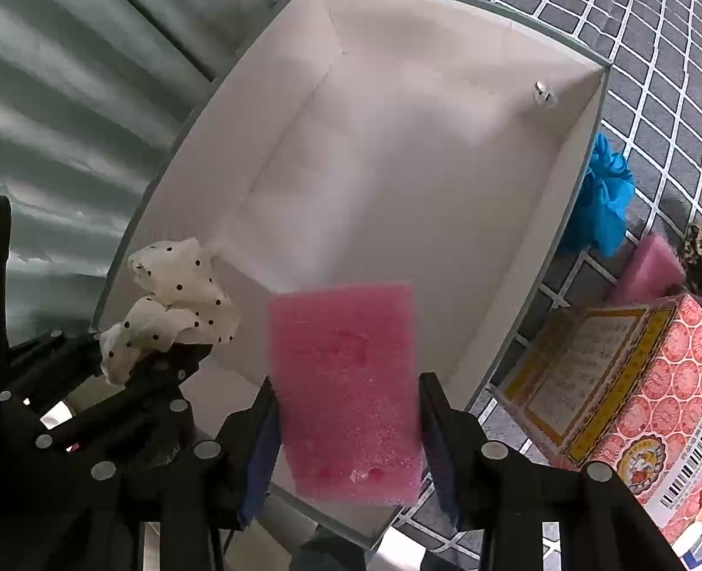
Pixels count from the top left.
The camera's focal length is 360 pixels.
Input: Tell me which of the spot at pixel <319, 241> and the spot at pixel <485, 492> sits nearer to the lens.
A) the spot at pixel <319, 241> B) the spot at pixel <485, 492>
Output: B) the spot at pixel <485, 492>
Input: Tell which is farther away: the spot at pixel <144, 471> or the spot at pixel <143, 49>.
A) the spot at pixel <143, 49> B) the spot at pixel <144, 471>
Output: A) the spot at pixel <143, 49>
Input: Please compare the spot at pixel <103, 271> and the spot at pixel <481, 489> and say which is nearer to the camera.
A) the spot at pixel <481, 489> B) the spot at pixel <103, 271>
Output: A) the spot at pixel <481, 489>
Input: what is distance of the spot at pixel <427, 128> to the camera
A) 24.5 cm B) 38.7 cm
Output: A) 24.5 cm
